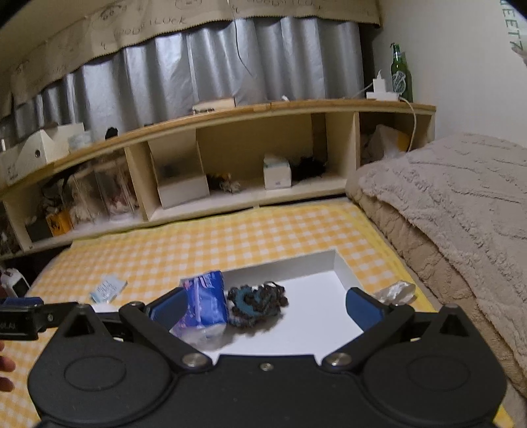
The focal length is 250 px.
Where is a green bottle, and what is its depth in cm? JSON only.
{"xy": [400, 74], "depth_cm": 72.2}
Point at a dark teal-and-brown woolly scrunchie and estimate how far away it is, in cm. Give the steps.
Pixel: (259, 301)
Endpoints: (255, 285), (259, 323)
Size in the image = sqrt((259 - 255)**2 + (323 - 285)**2) = 38 px
Real size ~ 6.5 cm
Distance from the camera = focal length * real size / size in the image = 250 * 6.5 / 38 = 42.8 cm
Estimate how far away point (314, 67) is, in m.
0.84
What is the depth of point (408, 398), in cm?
3.7
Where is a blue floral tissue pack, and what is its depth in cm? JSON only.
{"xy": [206, 305], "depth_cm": 38.0}
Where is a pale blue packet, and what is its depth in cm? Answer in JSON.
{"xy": [107, 290], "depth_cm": 48.0}
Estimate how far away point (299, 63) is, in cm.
83.8
